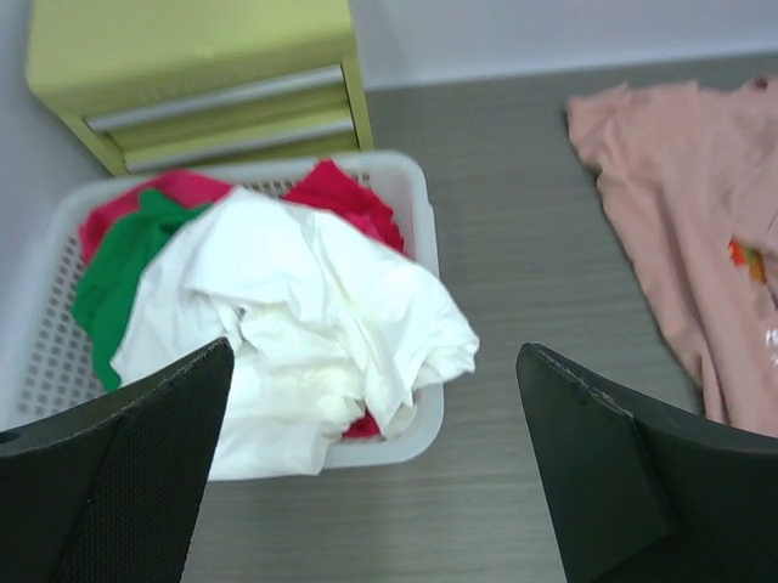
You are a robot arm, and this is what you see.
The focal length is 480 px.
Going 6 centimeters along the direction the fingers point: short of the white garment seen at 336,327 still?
yes
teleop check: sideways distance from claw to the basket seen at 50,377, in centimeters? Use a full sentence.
Relative to the jaws, the side-to-side position of the basket seen at 50,377 is 28.2 centimeters left.
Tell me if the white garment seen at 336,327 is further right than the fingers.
no
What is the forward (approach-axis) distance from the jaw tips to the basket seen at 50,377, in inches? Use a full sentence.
The fingertips would draw level with the basket seen at 50,377 after a forward move of 4.8 inches.
